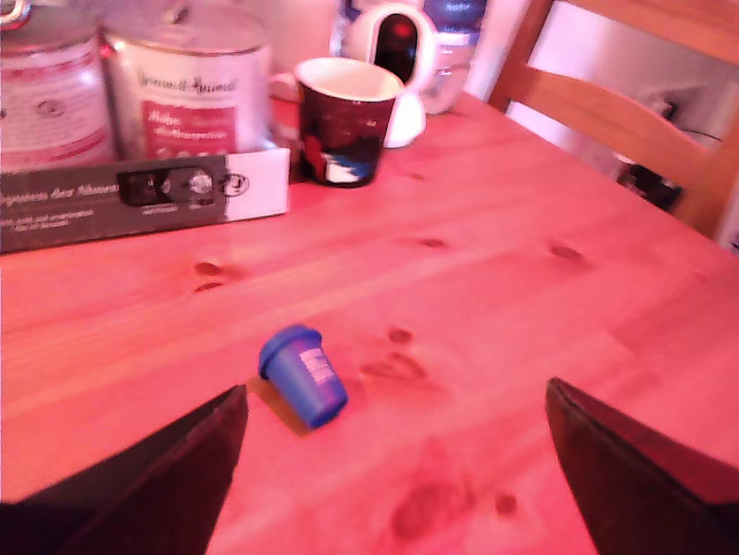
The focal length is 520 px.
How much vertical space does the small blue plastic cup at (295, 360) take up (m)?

0.035 m

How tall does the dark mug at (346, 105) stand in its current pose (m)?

0.080 m

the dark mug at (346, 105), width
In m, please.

0.070 m

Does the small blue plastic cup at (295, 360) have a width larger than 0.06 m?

no

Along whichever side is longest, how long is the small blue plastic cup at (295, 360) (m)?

0.048 m

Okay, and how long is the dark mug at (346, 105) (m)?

0.106 m

